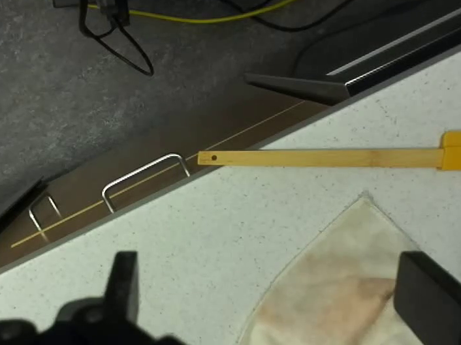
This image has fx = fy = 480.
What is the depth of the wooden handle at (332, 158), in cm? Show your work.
Physical span ≈ 22.3 cm
Endpoints: (198, 158), (442, 158)
Span in pixels = 442 - 198 = 244 px
Distance = focal length * physical span / span in pixels = 480 * 22.3 / 244 = 43.9 cm
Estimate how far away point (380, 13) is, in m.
1.09
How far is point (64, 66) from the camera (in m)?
1.23
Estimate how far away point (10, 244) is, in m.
0.72
